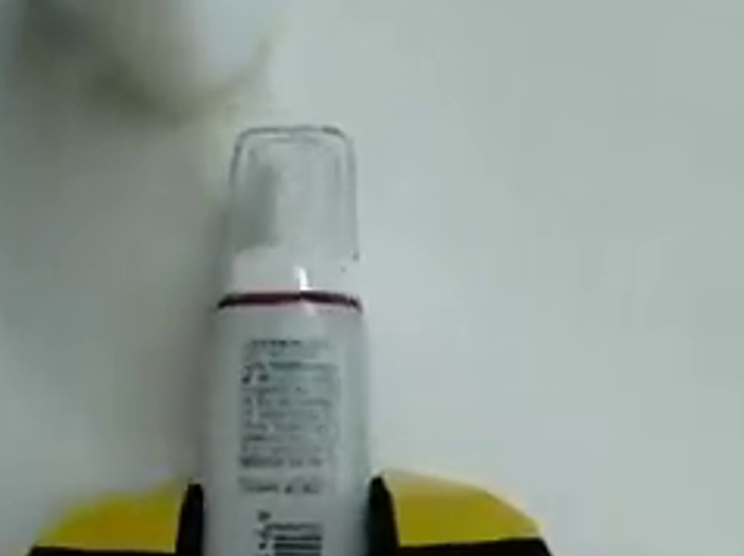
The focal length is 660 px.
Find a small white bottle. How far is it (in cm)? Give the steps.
Position in the image: (289, 363)
Edges: (204, 438), (367, 438)
Apparent size = 367 - 204 = 163 px
Real size ≈ 2.8 cm
Distance from the camera = focal length · real size / apparent size = 660 · 2.8 / 163 = 11.3 cm
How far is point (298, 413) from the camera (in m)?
0.106
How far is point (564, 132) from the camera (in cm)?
17.6
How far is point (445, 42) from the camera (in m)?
0.188
